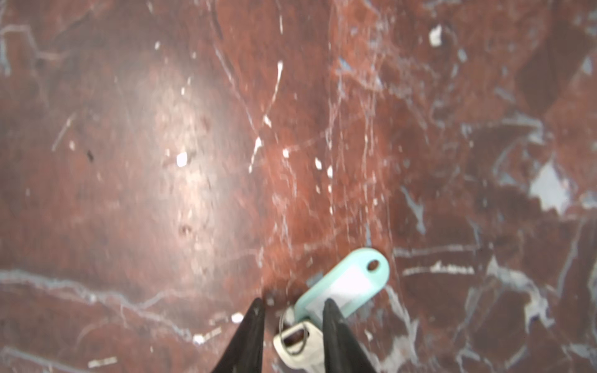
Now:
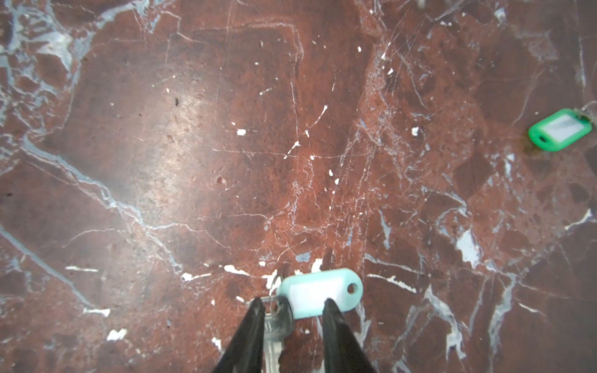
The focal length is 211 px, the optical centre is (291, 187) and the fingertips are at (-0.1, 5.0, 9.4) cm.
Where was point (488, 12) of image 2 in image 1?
out of view
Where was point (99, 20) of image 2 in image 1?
out of view
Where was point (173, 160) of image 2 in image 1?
[123, 229]
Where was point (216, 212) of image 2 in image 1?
[196, 267]
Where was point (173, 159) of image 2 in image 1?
[122, 227]
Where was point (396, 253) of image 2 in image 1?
[437, 234]
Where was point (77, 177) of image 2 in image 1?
[45, 284]
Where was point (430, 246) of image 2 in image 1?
[487, 207]
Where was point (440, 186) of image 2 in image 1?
[494, 112]
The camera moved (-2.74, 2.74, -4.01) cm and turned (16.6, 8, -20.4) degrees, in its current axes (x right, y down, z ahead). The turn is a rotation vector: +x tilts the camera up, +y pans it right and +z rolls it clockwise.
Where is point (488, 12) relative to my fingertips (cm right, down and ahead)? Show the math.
Same point in image 1: out of view, so can't triangulate
Depth by eye ≈ 16.3 cm
Right of the camera ≈ 15.3 cm
Down from the camera ≈ -12.7 cm
Offset = (right, down, depth) - fingertips = (15.3, -12.7, 16.3) - (-0.1, 5.0, 9.4) = (15.4, -17.7, 6.9) cm
Would closing now pinch that exact spot? no
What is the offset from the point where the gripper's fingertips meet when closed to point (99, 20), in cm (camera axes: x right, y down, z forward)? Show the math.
Same point in image 1: out of view, so can't triangulate
Depth by eye ≈ 12.5 cm
Right of the camera ≈ -11.4 cm
Down from the camera ≈ -9.4 cm
Offset = (right, down, depth) - fingertips = (-11.4, -9.4, 12.5) - (-0.1, 5.0, 9.4) = (-11.3, -14.4, 3.1) cm
Would closing now pinch that exact spot? no
